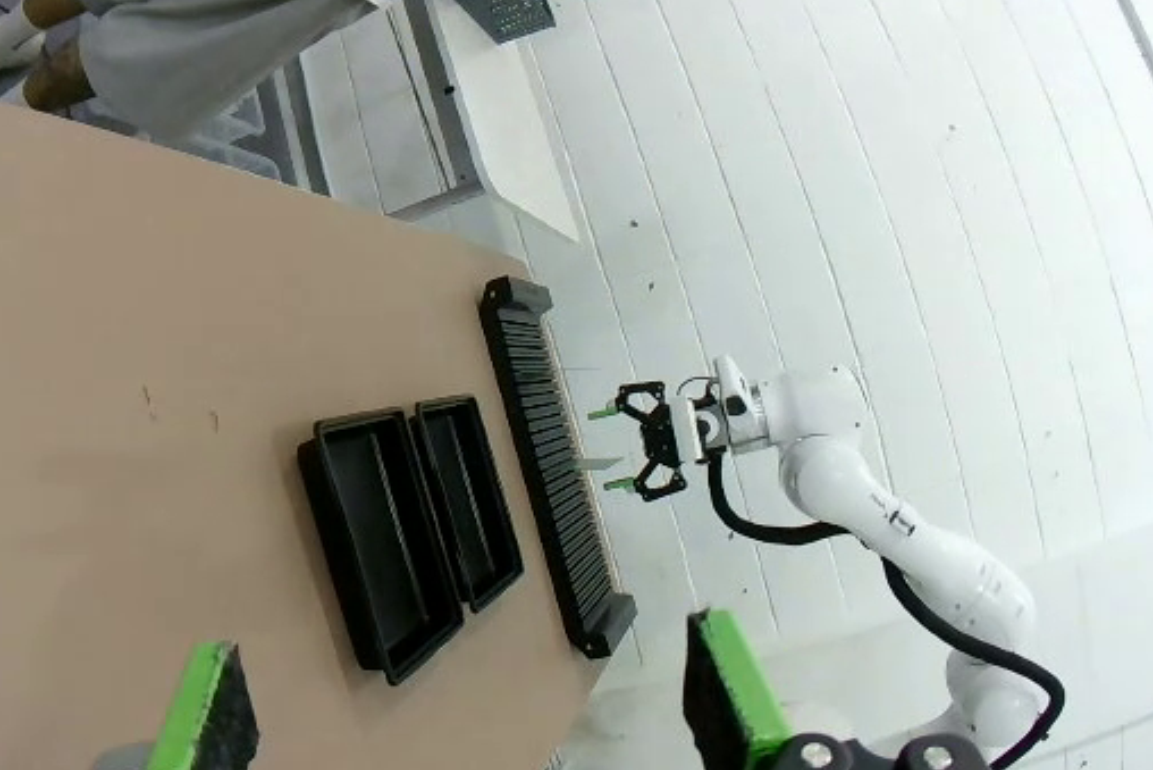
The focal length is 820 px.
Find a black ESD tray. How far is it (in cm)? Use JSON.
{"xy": [359, 464], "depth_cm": 63.5}
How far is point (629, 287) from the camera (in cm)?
209.1
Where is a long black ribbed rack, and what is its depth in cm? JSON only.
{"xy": [595, 612], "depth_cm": 100.7}
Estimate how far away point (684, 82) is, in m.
2.007
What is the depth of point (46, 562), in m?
0.341
